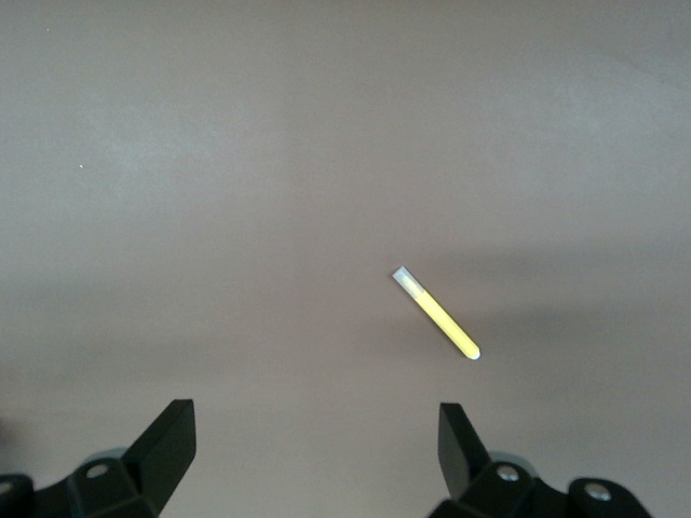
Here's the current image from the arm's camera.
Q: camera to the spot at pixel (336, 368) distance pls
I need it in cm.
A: 47.1 centimeters.
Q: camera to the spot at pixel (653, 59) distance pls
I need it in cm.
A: 41.9 centimeters.
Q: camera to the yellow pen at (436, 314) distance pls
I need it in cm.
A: 45.2 centimeters.
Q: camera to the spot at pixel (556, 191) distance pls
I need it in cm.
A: 44.0 centimeters.
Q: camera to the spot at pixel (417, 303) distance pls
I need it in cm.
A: 45.9 centimeters.
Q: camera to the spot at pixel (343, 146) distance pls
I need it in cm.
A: 43.1 centimeters.
